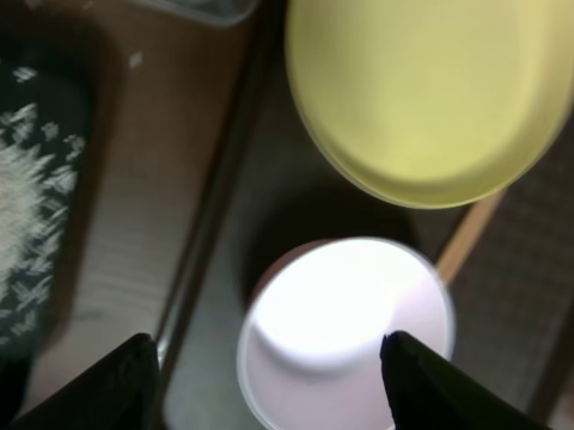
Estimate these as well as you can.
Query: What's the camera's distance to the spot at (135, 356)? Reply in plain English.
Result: The spot at (135, 356) lies at roughly 3.1 in from the camera.
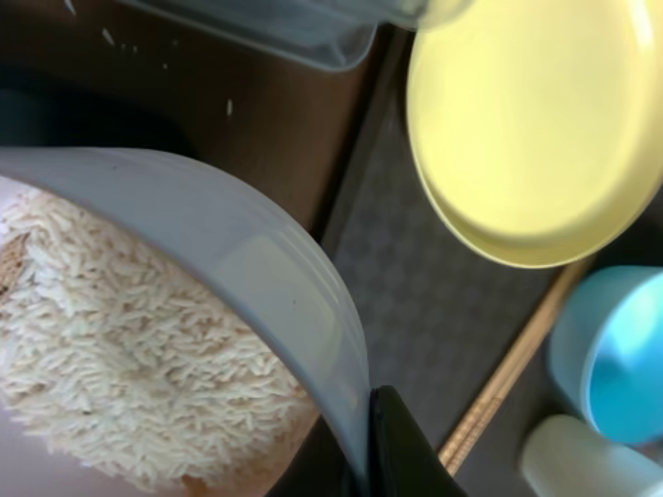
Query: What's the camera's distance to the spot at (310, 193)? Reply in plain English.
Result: The spot at (310, 193) lies at roughly 9.0 in from the camera.
